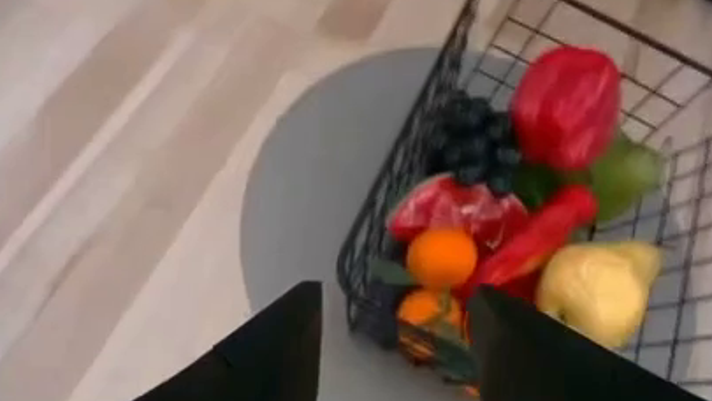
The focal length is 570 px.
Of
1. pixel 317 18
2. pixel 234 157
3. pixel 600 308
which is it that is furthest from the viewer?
pixel 317 18

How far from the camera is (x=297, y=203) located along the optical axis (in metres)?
0.460

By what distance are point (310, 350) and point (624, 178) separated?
15.90 inches

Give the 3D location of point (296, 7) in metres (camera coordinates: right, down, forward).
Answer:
(-0.058, -0.184, 0.548)

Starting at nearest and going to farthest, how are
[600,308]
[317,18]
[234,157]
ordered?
[600,308] < [234,157] < [317,18]

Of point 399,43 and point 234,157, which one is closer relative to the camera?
point 234,157

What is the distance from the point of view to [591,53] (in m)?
0.427

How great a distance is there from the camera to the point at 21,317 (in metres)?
0.374

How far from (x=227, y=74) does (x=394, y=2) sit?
0.642ft

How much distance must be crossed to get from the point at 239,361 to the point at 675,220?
1.867ft

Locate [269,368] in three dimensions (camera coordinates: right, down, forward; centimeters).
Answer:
(-1.0, 2.0, 6.8)

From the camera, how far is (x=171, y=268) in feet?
1.354

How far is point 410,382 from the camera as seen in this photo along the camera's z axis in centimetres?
41.7

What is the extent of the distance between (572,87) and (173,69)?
1.054 feet

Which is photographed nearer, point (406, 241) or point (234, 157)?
point (406, 241)

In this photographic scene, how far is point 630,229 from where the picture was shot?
518 mm

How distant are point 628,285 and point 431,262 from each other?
0.135 meters

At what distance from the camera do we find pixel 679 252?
53.0 centimetres

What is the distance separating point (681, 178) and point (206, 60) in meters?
0.471

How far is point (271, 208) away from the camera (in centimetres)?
45.3

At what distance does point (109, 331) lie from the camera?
384 mm

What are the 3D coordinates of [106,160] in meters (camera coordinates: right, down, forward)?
(-0.193, -0.030, 0.436)

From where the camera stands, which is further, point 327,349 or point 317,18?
point 317,18
